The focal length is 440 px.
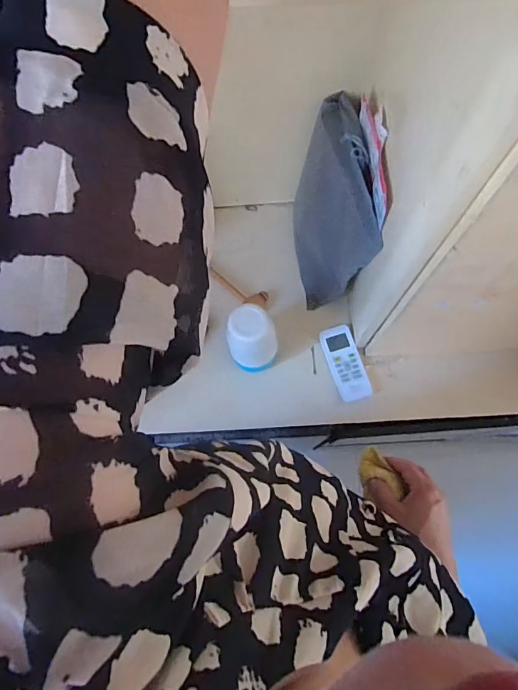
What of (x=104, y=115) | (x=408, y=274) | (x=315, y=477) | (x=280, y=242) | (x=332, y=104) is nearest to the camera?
(x=104, y=115)

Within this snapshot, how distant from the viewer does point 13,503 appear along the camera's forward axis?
9.9 centimetres

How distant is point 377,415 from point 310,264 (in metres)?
0.29

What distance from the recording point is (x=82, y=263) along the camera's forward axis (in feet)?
0.34

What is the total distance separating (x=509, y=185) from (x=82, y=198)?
31.1cm

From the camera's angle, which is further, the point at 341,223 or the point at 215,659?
the point at 341,223

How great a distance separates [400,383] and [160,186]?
0.71 m

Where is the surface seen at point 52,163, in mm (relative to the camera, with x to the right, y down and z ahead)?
(-49, -43, 105)

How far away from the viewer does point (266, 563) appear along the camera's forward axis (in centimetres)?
20.0

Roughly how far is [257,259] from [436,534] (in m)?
0.61

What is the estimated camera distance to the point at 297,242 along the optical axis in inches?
32.15

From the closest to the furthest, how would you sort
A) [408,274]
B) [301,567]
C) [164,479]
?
[164,479] < [301,567] < [408,274]

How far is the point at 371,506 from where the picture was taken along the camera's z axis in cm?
31.5

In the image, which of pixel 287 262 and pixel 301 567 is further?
pixel 287 262

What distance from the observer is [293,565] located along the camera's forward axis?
210mm

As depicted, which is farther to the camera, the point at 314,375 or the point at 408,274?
the point at 314,375

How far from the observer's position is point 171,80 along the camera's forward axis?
0.402ft

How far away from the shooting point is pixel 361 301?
71.9 centimetres

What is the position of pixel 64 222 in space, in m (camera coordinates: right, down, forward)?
(-0.046, -0.029, 0.104)

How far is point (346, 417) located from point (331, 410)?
0.03 metres

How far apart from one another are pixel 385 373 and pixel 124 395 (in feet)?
2.26

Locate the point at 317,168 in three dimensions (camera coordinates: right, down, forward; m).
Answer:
(0.089, -0.268, 0.664)

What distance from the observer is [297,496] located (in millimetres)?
255
